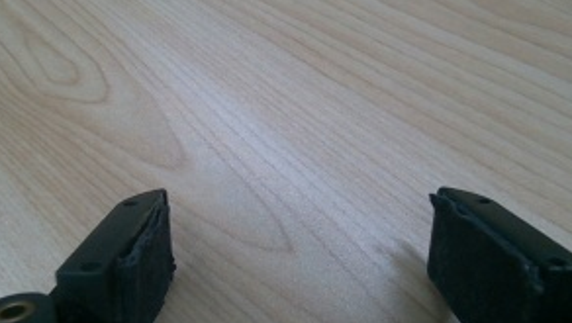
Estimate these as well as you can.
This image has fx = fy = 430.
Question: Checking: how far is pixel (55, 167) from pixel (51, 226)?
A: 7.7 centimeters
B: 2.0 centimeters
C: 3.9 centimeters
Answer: B: 2.0 centimeters

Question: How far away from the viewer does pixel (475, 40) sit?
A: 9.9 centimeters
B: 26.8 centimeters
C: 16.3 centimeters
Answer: C: 16.3 centimeters

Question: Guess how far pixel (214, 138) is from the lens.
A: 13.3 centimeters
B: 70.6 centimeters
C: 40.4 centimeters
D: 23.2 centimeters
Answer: A: 13.3 centimeters

